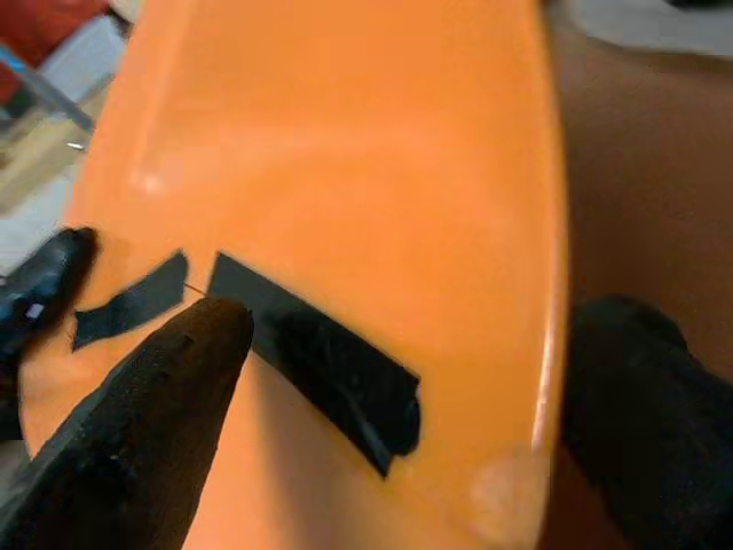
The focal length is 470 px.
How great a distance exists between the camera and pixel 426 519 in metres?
0.076

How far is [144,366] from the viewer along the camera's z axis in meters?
0.070

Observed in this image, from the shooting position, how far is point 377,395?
3.45 inches

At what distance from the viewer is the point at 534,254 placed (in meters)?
0.068

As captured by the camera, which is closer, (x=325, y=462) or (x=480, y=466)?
(x=480, y=466)

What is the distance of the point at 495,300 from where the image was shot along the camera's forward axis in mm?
72

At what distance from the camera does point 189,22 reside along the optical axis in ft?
0.588

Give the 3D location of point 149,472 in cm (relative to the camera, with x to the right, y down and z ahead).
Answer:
(-2.9, 2.7, 6.2)

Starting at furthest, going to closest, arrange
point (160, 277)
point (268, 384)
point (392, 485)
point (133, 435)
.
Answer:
point (160, 277), point (268, 384), point (392, 485), point (133, 435)

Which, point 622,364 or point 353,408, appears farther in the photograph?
point 353,408

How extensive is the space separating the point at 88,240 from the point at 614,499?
0.714ft

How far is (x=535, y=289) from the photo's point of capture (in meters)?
0.068

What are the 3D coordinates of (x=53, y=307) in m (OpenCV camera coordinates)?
(-0.137, 0.016, 0.201)

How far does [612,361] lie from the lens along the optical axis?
7.0cm

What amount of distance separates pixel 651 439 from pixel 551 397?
1.4cm

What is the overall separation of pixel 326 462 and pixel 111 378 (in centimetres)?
4.6

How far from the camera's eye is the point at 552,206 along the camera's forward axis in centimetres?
6.4

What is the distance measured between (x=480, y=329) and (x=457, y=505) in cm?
2.7

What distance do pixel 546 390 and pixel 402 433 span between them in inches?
1.06

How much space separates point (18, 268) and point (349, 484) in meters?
0.196

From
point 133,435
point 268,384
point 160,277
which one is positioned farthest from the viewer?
point 160,277

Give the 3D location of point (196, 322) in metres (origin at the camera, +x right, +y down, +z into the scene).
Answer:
(-0.031, 0.010, 0.085)

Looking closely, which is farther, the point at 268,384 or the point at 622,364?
the point at 268,384
